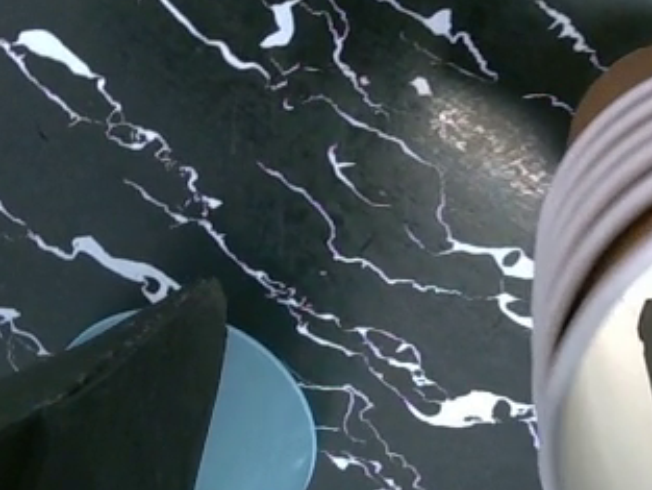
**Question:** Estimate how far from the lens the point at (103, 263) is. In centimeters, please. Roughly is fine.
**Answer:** 31cm.

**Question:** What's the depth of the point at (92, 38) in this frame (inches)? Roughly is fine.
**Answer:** 11in.

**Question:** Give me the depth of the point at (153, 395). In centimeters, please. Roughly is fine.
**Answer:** 12cm.

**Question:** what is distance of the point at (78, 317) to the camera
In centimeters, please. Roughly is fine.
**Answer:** 32cm.

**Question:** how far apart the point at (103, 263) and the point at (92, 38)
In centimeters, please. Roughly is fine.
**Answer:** 8cm.

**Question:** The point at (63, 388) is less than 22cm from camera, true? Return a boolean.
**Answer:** True

